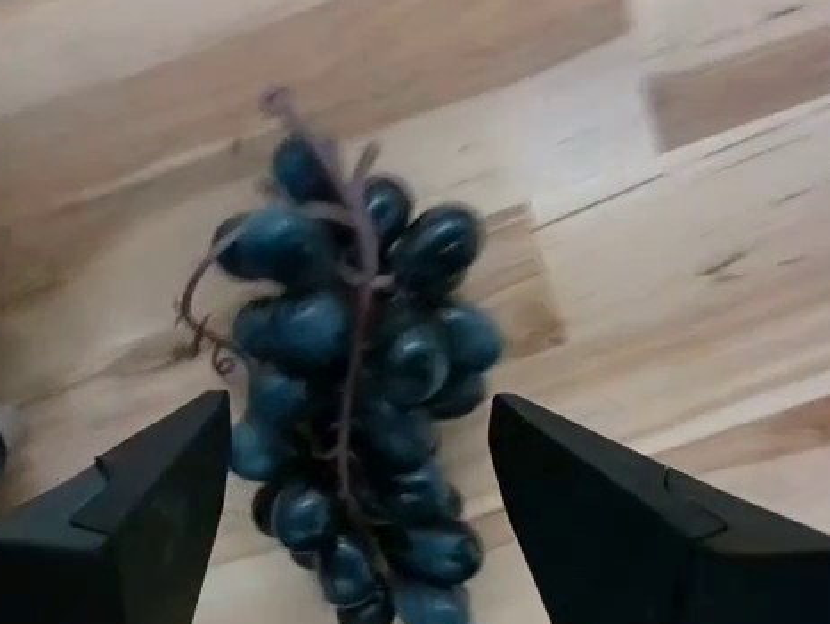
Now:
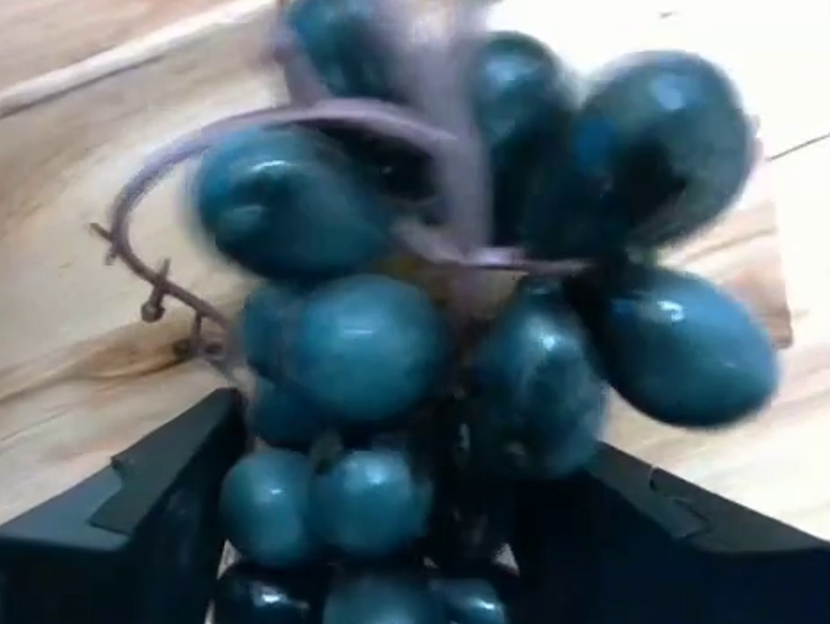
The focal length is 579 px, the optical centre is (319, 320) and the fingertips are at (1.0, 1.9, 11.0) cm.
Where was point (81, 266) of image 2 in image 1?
[112, 302]
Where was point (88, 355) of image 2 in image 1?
[117, 359]
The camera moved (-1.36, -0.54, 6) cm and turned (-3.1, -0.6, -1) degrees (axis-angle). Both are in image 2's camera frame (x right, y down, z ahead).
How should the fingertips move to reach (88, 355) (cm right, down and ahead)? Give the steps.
In image 1: (117, 359)
Lens distortion: small
With the camera's turn undone = (117, 359) rotated by (3.1, 0.6, 1) degrees = (124, 324)
Parallax in x = 124 - 88 = 36 px
Pixels from centre = 124 - 319 = -195 px
Depth = (focal length · move right - pixels from centre · move ahead) / parallax = (579 · (-1.36) - (-195) · 6) / 36 = (-787.44 - (-1170)) / 36 = 382.56 / 36 = 10.6 cm
Right of the camera = (x - centre x) · depth / focal length = (88 - 319) · 10.6 / 579 = -4.2 cm
Down from the camera = (y - centre y) · depth / focal length = (355 - 320) · 10.6 / 579 = 0.6 cm
Offset = (right, down, depth) - fingertips = (-4.2, 0.6, 10.6) - (1.0, 1.9, 11.0) = (-5.2, -1.3, -0.4) cm
Between the fingers? no
